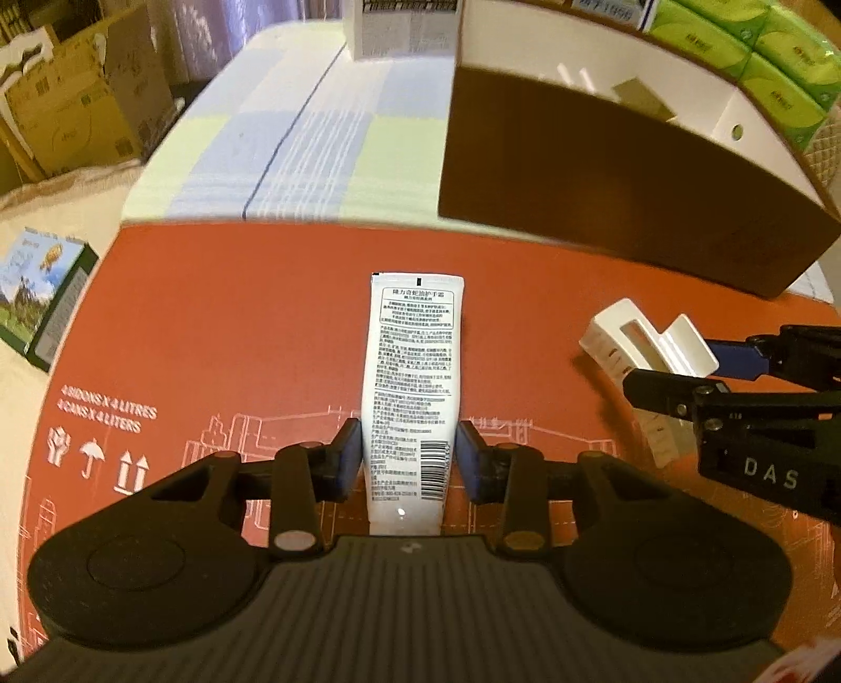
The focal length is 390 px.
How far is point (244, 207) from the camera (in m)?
0.27
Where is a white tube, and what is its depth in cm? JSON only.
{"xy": [413, 356], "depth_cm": 16.6}
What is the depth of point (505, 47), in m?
0.33
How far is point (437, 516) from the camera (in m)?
0.15
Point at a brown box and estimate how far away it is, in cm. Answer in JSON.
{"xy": [710, 195], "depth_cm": 19.0}
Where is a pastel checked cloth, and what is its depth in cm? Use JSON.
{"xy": [302, 131], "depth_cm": 31.3}
